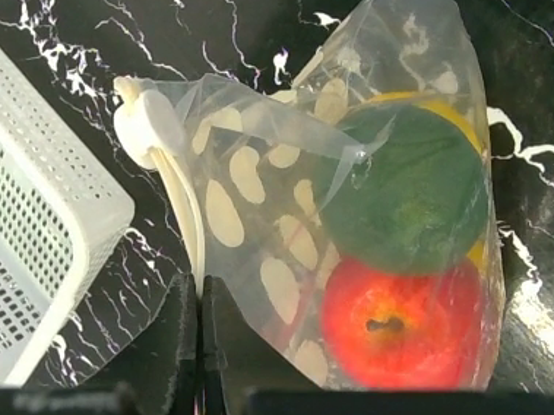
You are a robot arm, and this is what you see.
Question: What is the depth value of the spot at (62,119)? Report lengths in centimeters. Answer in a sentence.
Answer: As far as I can tell, the spot at (62,119) is 49 cm from the camera.

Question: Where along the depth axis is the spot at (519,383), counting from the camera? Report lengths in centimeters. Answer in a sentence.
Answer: The range from the camera to the spot at (519,383) is 37 cm.

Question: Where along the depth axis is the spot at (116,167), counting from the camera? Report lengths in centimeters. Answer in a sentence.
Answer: From the lens, the spot at (116,167) is about 49 cm away.

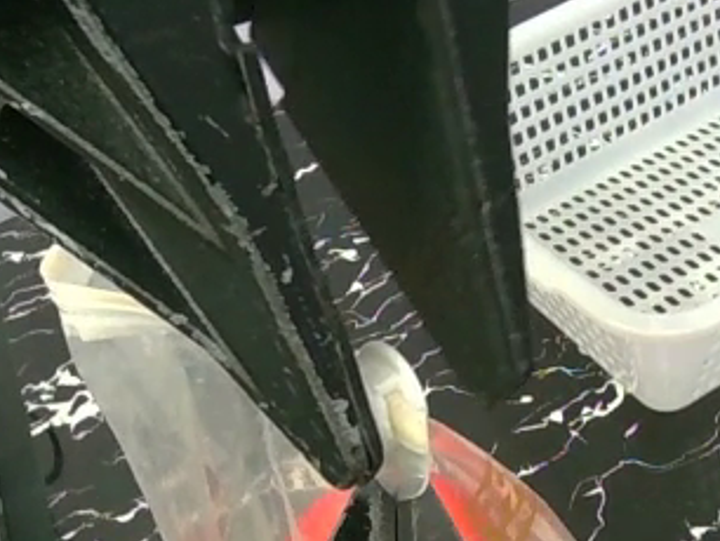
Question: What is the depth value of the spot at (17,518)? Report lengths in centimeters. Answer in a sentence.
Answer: As far as I can tell, the spot at (17,518) is 51 cm from the camera.

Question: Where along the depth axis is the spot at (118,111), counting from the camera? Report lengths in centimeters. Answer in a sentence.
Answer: The range from the camera to the spot at (118,111) is 11 cm.

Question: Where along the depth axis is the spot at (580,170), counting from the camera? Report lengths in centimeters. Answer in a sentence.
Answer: From the lens, the spot at (580,170) is about 61 cm away.

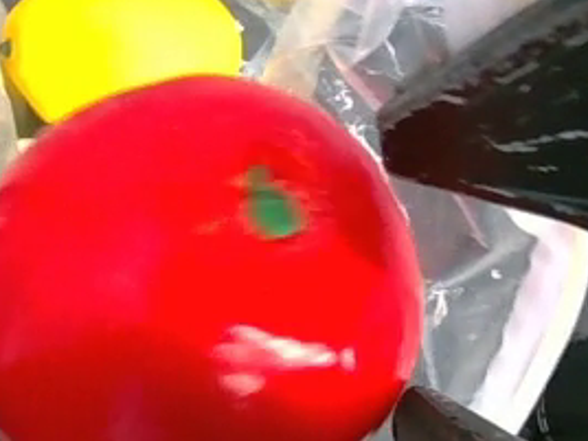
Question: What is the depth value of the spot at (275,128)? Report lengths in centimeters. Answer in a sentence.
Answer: As far as I can tell, the spot at (275,128) is 13 cm from the camera.

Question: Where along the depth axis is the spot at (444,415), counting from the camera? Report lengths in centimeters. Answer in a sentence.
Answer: The range from the camera to the spot at (444,415) is 13 cm.

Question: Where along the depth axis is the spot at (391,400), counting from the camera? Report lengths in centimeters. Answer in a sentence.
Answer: From the lens, the spot at (391,400) is about 14 cm away.

